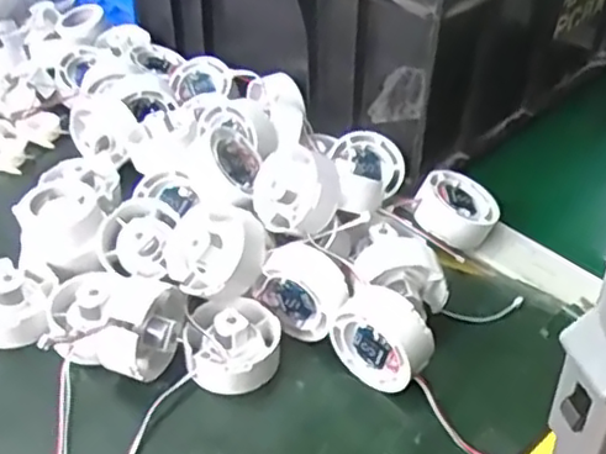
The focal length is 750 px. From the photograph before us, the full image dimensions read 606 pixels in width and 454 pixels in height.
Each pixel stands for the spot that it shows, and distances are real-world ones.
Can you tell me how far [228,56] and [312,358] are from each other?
320 millimetres

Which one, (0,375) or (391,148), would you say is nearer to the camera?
(0,375)

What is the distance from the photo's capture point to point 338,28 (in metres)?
0.565

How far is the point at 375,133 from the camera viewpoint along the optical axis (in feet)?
1.783

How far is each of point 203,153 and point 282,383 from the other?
157 mm

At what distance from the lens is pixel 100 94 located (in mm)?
602

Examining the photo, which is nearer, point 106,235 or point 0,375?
point 0,375

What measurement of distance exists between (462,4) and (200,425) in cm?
29.7

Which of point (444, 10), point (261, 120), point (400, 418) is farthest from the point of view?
point (261, 120)

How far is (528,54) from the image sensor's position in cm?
60.6

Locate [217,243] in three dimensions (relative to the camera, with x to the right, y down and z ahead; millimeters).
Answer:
(-49, 10, 430)

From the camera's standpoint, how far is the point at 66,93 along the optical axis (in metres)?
0.639

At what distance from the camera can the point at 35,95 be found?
0.619 m

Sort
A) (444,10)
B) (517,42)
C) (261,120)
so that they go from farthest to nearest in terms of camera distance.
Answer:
1. (517,42)
2. (261,120)
3. (444,10)

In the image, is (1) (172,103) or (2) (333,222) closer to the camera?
(2) (333,222)

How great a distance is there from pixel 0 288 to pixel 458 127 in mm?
344

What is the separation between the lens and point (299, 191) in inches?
18.08

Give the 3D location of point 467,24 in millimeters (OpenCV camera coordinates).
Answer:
(108, -134, 494)

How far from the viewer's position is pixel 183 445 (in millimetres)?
395

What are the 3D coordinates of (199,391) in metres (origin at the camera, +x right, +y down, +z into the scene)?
(-0.058, 0.092, 0.419)

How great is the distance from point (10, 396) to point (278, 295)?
161mm

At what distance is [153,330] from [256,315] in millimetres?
64

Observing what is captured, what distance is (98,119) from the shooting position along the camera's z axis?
56.4 centimetres
